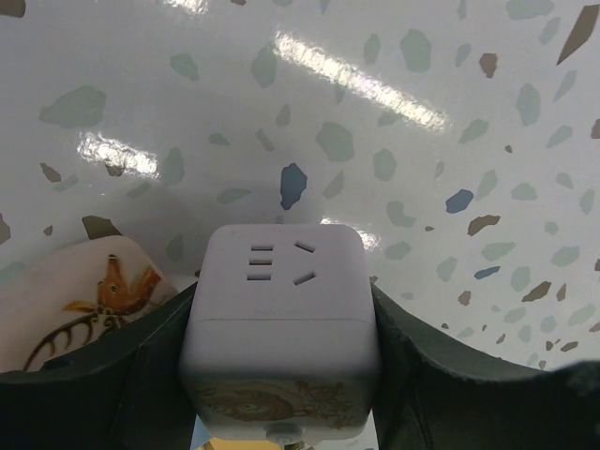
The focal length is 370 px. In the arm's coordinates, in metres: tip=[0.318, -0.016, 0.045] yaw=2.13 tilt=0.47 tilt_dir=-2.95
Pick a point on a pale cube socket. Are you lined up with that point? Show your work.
Pale cube socket: at (279, 309)
Going straight down, the gripper lands at: (285, 288)
Offset right in the picture ~ -0.007 m
Offset up in the picture ~ 0.017 m, after correcting for the viewing angle (in raw pixels, the point is below the landing spot)
Picture right, in the arm's axes = (cos(yaw), sin(yaw)) = (cos(2.13), sin(2.13)) = (-0.531, 0.848)
Picture up, in the arm's axes = (-sin(yaw), cos(yaw)) = (-0.848, -0.531)
Move = offset right * picture right + offset up * picture up = -0.007 * (-0.531, 0.848) + 0.017 * (-0.848, -0.531) = (-0.011, -0.015) m
Target = tip + move = (0.318, -0.016) + (-0.011, -0.015) = (0.307, -0.031) m
Length of the move = sqrt((-0.011)**2 + (-0.015)**2) = 0.019 m
Lined up (within 0.02 m)? 0.019 < 0.02, so yes
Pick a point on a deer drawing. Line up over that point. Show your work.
Deer drawing: at (113, 294)
Going straight down, the gripper lands at: (285, 288)
Offset right in the picture ~ -0.067 m
Offset up in the picture ~ 0.001 m
Picture right, in the arm's axes = (cos(yaw), sin(yaw)) = (cos(2.13), sin(2.13)) = (-0.531, 0.848)
Picture up, in the arm's axes = (-sin(yaw), cos(yaw)) = (-0.848, -0.531)
Move = offset right * picture right + offset up * picture up = -0.067 * (-0.531, 0.848) + 0.001 * (-0.848, -0.531) = (0.035, -0.057) m
Target = tip + move = (0.318, -0.016) + (0.035, -0.057) = (0.353, -0.073) m
Length of the move = sqrt(0.035**2 + (-0.057)**2) = 0.067 m
Lined up before the move (within 0.02 m)? 0.067 >= 0.02, so no
